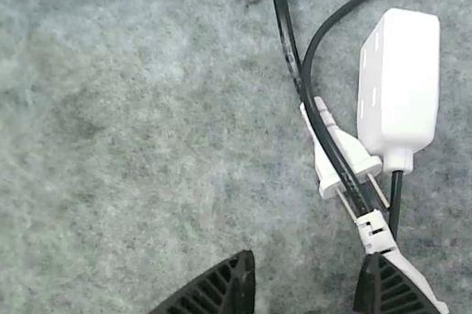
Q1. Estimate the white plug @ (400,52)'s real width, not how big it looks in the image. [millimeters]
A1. It measures about 29 millimeters.

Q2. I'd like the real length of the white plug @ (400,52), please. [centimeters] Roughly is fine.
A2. It's 5 centimeters long.

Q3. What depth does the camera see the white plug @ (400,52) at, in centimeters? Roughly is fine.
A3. Its depth is about 14 centimeters.

